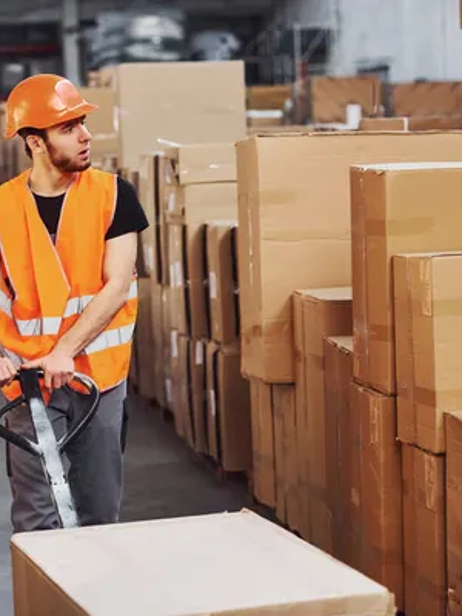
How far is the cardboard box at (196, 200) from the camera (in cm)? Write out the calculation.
Endpoints: (166, 205), (237, 201)
Physical size ≈ 34.3 cm
Size in the image = √((237 - 166)² + (205 - 201)²) = 71 px
Focal length ≈ 1300 px
Distance = focal length × physical size / size in the image = 1300 × 34.3 / 71 = 628.0 cm
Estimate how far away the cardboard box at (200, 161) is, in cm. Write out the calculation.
Endpoints: (163, 167), (236, 164)
Physical size ≈ 34.9 cm
Size in the image = √((236 - 163)² + (167 - 164)²) = 73 px
Distance = focal length × physical size / size in the image = 1300 × 34.9 / 73 = 621.5 cm
